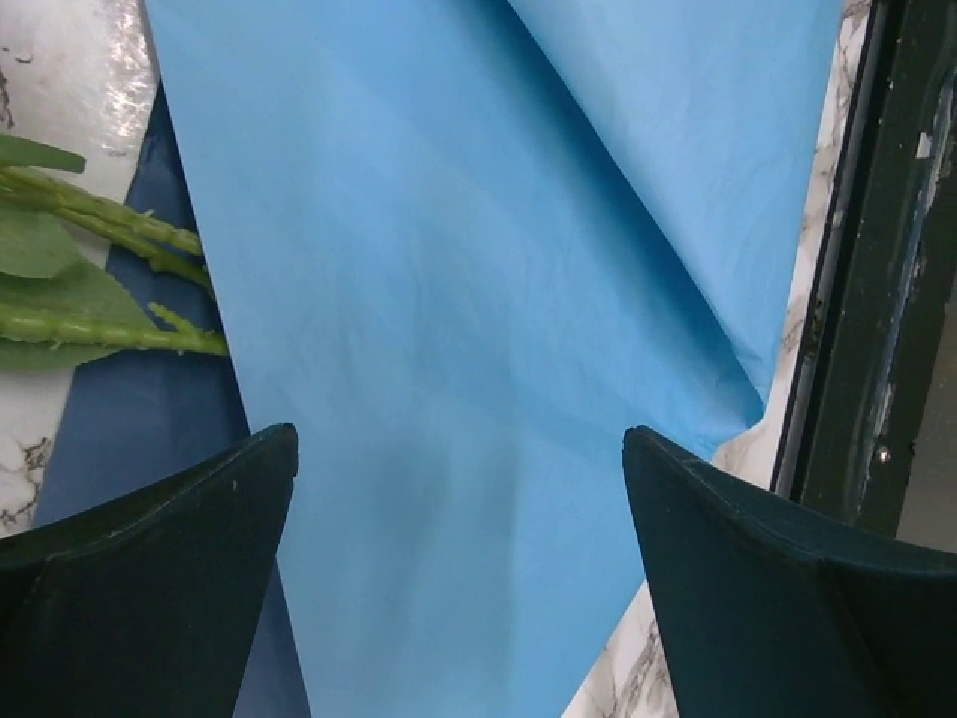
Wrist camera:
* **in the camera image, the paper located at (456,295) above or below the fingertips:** Above
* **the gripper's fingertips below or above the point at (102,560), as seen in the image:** Above
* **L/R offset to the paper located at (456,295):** Left 0.3 cm
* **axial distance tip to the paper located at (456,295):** 7.9 cm
